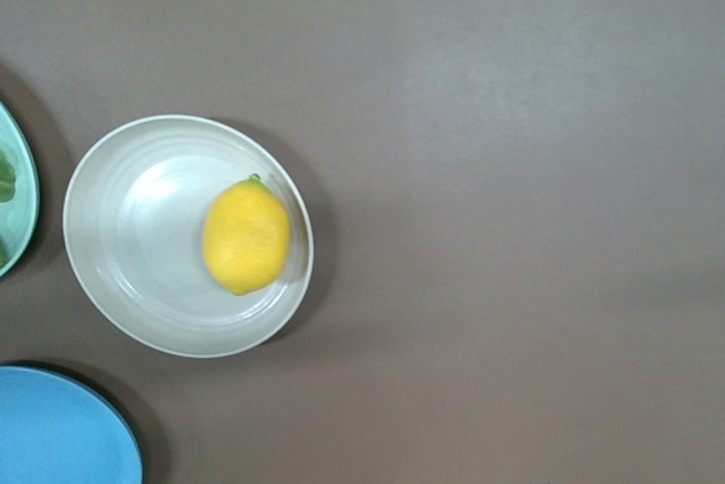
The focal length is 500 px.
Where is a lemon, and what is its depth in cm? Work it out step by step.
Location: (247, 234)
Edges: (218, 196), (273, 279)
Size in pixels = √((273 − 218)² + (279 − 196)²) = 100 px
True size ≈ 7.4 cm
Depth = focal length × true size ÷ size in pixels = 500 × 7.4 ÷ 100 = 37.0 cm
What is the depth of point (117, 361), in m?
0.463
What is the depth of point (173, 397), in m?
0.476
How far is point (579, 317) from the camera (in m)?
0.463
